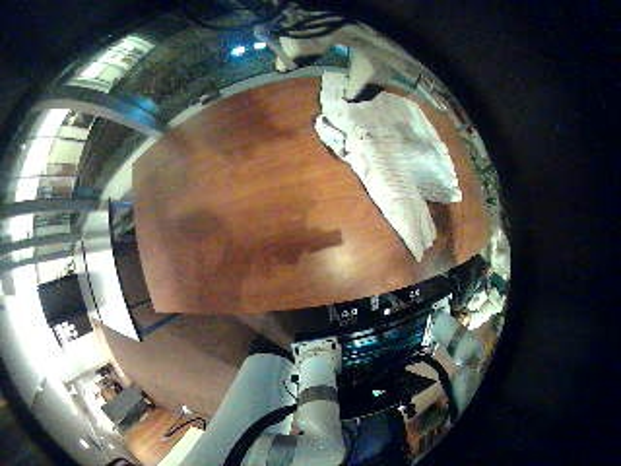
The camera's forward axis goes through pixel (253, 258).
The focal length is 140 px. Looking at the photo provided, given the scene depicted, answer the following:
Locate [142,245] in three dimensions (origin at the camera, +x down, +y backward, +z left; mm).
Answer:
(-46, -440, 392)

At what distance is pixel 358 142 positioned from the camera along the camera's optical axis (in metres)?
0.204

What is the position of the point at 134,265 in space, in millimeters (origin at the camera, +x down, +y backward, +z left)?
(88, -1603, 1568)

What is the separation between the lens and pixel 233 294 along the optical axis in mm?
352

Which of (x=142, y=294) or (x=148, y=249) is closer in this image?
(x=148, y=249)

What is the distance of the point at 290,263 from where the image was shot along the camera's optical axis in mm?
301

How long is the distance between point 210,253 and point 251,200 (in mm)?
161

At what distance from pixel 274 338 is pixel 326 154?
4.065ft

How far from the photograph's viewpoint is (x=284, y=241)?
0.299 m

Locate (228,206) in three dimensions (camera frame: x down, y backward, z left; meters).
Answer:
(-0.121, -0.325, 0.058)

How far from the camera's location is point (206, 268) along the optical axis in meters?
0.365

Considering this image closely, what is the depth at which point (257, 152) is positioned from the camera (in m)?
0.287

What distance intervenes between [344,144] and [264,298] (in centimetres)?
38.3

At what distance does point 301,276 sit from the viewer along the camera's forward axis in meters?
0.297

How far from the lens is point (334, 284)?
0.278 m

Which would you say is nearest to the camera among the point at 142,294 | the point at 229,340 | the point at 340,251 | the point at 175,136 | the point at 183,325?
the point at 340,251

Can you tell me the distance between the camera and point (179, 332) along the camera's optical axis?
4.788 ft

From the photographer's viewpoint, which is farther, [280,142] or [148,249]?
[148,249]

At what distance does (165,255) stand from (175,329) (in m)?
1.496

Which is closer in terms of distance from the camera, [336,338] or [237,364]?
[336,338]

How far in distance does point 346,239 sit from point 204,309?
0.393 meters

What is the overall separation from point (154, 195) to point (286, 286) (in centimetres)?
48.6

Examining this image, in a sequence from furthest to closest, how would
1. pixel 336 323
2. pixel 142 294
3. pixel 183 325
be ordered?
1. pixel 142 294
2. pixel 183 325
3. pixel 336 323
